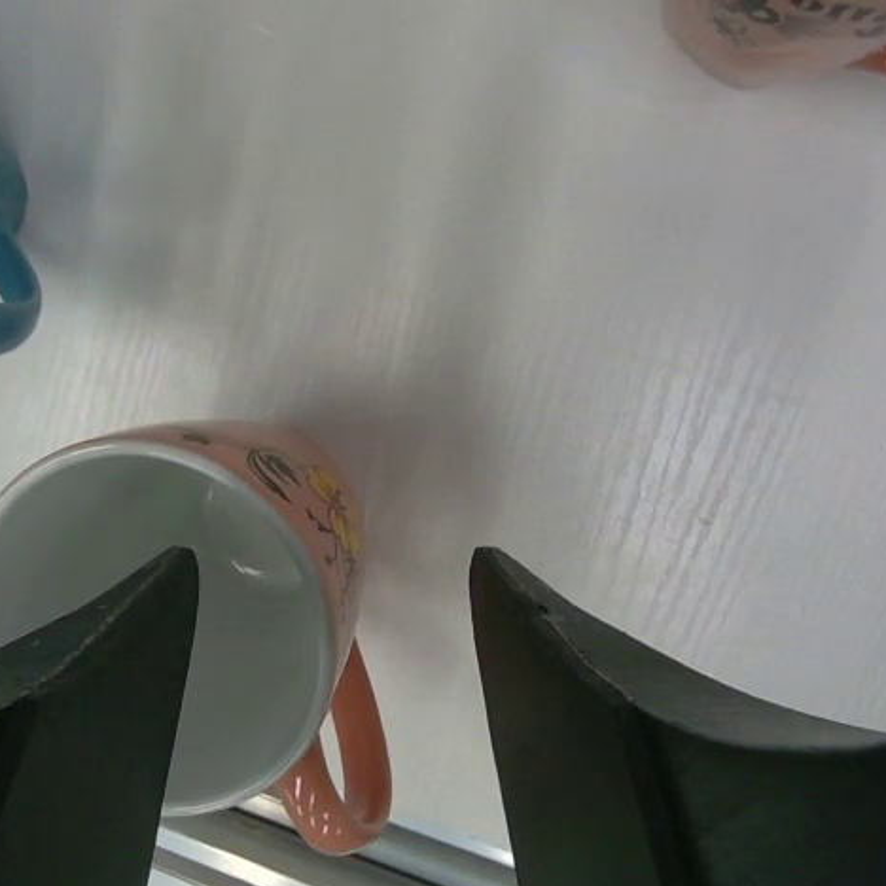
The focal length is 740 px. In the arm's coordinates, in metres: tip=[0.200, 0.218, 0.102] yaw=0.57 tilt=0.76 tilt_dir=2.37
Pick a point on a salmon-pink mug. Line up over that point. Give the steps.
Salmon-pink mug: at (243, 493)
Spot straight below the gripper: (331, 561)
Gap right in the picture ≈ -0.014 m
Gap up in the picture ≈ 0.015 m
Picture right, in the arm's axes = (cos(yaw), sin(yaw)) = (cos(0.57), sin(0.57)) = (0.842, 0.540)
Picture up, in the arm's axes = (-sin(yaw), cos(yaw)) = (-0.540, 0.842)
Move = gap right × picture right + gap up × picture up = -0.014 × (0.842, 0.540) + 0.015 × (-0.540, 0.842) = (-0.020, 0.005) m
New position = tip + move = (0.200, 0.218) + (-0.020, 0.005) = (0.180, 0.223) m
Length of the move = √((-0.020)² + 0.005²) = 0.021 m
Lined up to begin with (within 0.02 m)? 0.021 ≥ 0.02, so no
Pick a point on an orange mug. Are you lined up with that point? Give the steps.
Orange mug: at (752, 42)
Spot straight below the gripper: (331, 561)
Gap right in the picture ≈ 0.083 m
Gap up in the picture ≈ 0.109 m
Picture right, in the arm's axes = (cos(yaw), sin(yaw)) = (cos(0.57), sin(0.57)) = (0.842, 0.540)
Picture up, in the arm's axes = (-sin(yaw), cos(yaw)) = (-0.540, 0.842)
Move = gap right × picture right + gap up × picture up = 0.083 × (0.842, 0.540) + 0.109 × (-0.540, 0.842) = (0.011, 0.137) m
New position = tip + move = (0.200, 0.218) + (0.011, 0.137) = (0.211, 0.355) m
Length of the move = √(0.011² + 0.137²) = 0.137 m
Lined up (within 0.02 m)? 0.137 ≥ 0.02, so no
